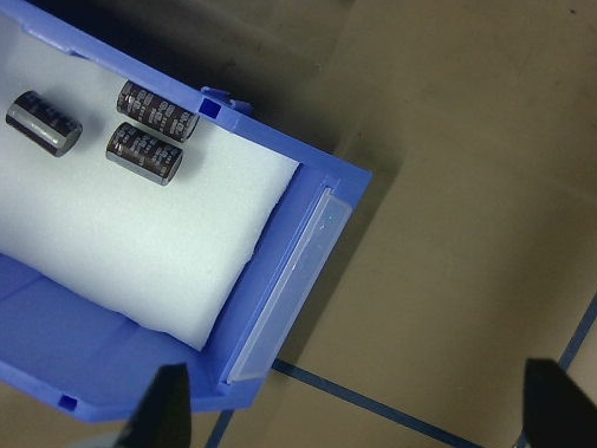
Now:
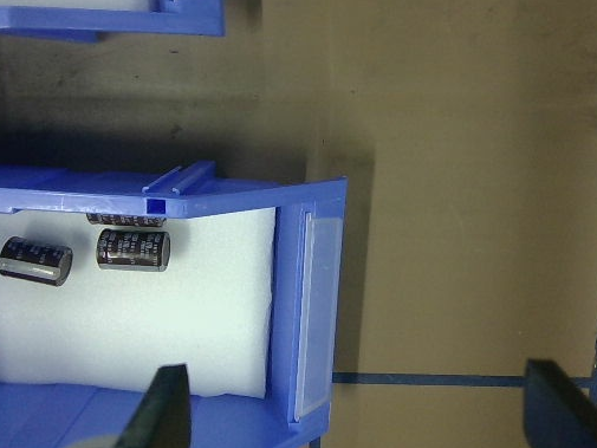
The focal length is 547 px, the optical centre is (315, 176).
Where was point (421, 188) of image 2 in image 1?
[428, 216]
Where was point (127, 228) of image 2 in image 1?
[148, 130]
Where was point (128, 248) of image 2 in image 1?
[142, 148]
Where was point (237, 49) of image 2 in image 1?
[319, 15]
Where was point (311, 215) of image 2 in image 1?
[330, 191]
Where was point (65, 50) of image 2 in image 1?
out of view
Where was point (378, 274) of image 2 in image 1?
[355, 280]
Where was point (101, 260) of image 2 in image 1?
[110, 148]
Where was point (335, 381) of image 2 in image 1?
[269, 365]
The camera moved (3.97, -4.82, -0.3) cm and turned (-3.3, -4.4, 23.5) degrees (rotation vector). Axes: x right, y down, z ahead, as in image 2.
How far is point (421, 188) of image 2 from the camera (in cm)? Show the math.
Same point in image 1: (428, 216)
Lens distortion: small
Corrected for the turn = (428, 216) rotated by (3.3, 4.4, -23.5) degrees = (472, 128)
Parallax in y = 128 - 188 = -60 px
Pixels from centre = 128 - 176 = -48 px
Depth = (focal length · move down - pixels from centre · move ahead) / parallax = (547 · (-4.82) - (-48) · (-0.3)) / (-60) = (-2636.54 - 14.4) / (-60) = -2650.94 / (-60) = 44.2 cm
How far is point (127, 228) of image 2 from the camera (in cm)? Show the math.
Same point in image 1: (148, 130)
Lens distortion: small
Corrected for the turn = (148, 130) rotated by (3.3, 4.4, -23.5) degrees = (181, 161)
Parallax in y = 161 - 228 = -67 px
Pixels from centre = 161 - 176 = -15 px
Depth = (focal length · move down - pixels from centre · move ahead) / parallax = (547 · (-4.82) - (-15) · (-0.3)) / (-67) = (-2636.54 - 4.5) / (-67) = -2641.04 / (-67) = 39.4 cm
